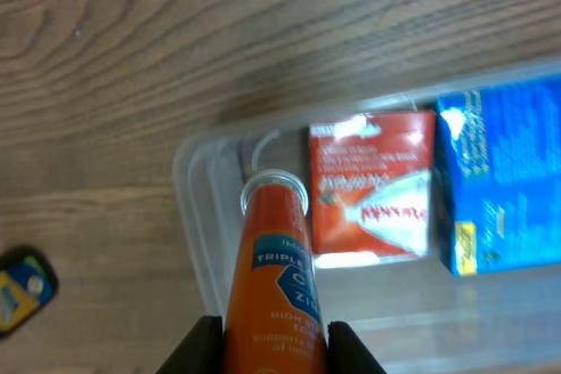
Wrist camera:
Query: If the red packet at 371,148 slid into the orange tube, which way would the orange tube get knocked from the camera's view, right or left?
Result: left
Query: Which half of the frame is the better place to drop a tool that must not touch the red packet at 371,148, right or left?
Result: left
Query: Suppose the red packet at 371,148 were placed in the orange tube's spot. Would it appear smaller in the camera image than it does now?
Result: no
